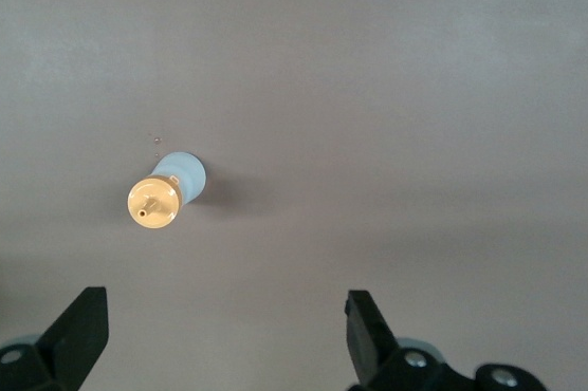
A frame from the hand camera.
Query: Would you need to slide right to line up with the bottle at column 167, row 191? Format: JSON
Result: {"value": false}
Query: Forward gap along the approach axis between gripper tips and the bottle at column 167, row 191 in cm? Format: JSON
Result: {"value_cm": 25.4}
